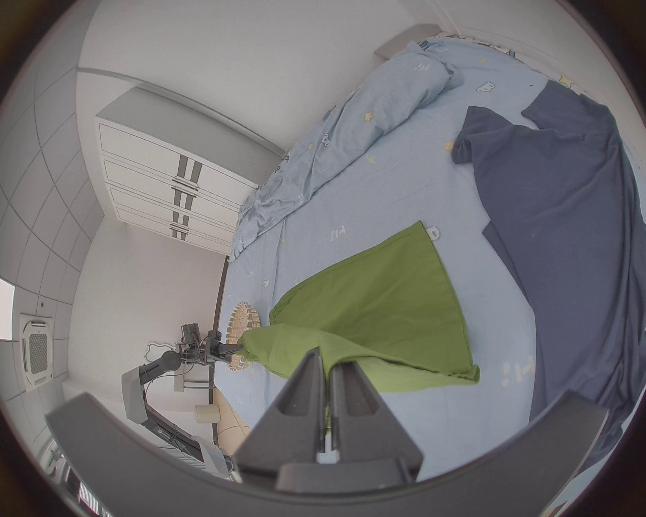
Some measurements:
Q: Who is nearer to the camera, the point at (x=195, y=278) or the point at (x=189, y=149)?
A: the point at (x=189, y=149)
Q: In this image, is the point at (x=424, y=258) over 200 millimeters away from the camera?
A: yep
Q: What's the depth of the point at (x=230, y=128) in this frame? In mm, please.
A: 1208 millimeters
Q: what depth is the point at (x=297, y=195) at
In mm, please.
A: 659 millimeters
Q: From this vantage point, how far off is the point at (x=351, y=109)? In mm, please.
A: 477 millimeters
